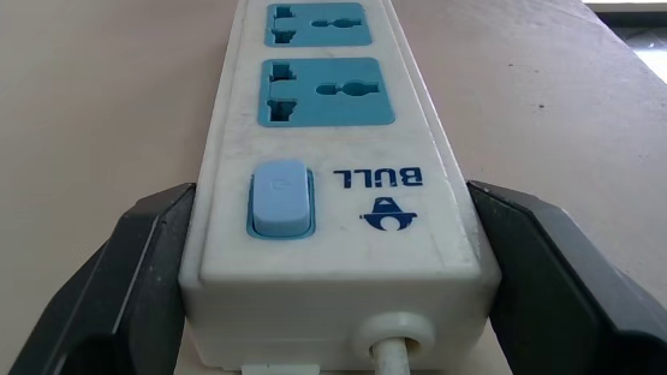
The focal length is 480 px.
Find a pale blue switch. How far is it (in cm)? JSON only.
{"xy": [280, 206], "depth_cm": 8.7}
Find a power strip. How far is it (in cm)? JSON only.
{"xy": [337, 240], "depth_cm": 8.5}
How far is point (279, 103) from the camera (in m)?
0.121
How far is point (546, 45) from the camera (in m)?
0.207
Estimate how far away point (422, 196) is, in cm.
9.2
